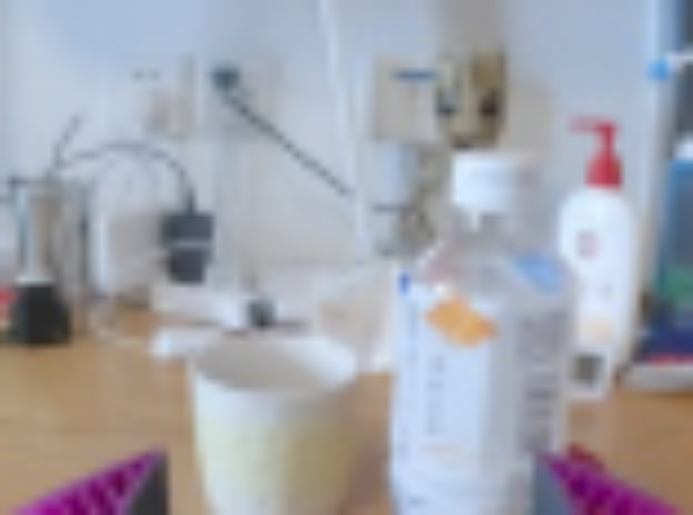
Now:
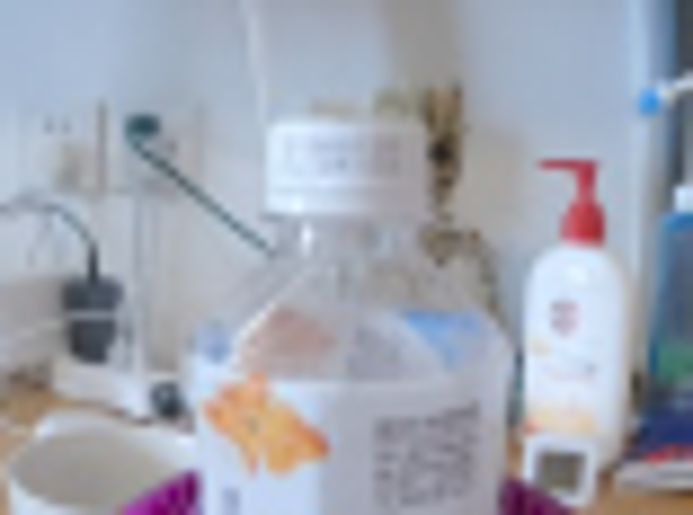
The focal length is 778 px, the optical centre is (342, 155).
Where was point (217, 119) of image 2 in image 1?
[290, 70]
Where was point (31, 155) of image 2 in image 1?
[121, 102]
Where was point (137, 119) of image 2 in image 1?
[221, 71]
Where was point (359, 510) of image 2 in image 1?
[505, 358]
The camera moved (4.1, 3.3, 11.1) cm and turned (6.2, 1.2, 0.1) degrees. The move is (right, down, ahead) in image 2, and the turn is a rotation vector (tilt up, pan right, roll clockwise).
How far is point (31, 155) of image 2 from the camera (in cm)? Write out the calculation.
In image 1: (121, 102)
Lens distortion: too large to triangulate
Estimated depth ≈ 67.8 cm
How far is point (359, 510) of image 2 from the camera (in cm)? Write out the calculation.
In image 1: (505, 358)
Lens distortion: too large to triangulate
Estimated depth ≈ 9.9 cm
